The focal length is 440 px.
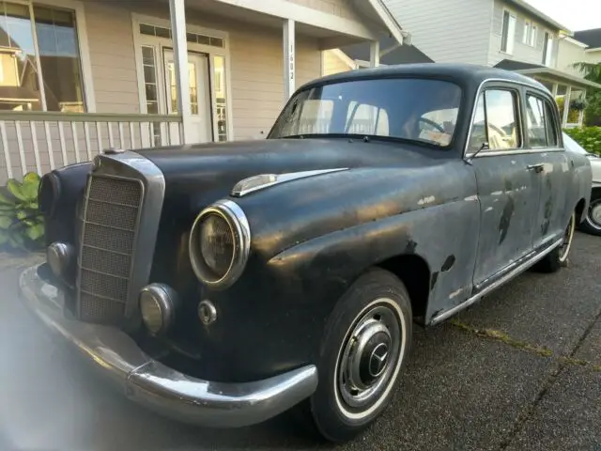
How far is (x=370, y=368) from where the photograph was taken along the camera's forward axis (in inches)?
82.3

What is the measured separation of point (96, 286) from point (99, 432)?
30.3 inches

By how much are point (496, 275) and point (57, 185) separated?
9.31ft

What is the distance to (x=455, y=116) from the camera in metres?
2.76

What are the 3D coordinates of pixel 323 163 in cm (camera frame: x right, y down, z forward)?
(12, -31, 222)

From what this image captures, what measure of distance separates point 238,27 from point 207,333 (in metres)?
8.48

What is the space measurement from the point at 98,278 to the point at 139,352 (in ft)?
1.38

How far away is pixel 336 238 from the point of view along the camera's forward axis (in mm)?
1771

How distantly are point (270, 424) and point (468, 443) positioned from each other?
96 cm

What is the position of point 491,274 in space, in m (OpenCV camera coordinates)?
(1.30, 0.33, 2.99)

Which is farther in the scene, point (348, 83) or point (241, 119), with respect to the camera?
point (241, 119)

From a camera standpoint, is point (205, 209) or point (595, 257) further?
point (595, 257)

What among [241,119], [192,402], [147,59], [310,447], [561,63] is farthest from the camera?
[561,63]

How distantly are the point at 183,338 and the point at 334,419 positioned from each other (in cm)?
79

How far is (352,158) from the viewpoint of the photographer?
93.7 inches

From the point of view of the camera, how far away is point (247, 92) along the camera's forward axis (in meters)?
9.43

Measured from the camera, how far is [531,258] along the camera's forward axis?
359 centimetres

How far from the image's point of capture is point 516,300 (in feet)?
12.8

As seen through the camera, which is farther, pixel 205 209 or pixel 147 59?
pixel 147 59

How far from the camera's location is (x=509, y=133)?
325cm

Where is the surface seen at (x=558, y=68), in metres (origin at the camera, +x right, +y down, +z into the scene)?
(15.58, -9.51, 26.64)

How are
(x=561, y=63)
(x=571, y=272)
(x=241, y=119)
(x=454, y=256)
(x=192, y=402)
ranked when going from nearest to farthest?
(x=192, y=402) < (x=454, y=256) < (x=571, y=272) < (x=241, y=119) < (x=561, y=63)

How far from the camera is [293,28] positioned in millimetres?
8047
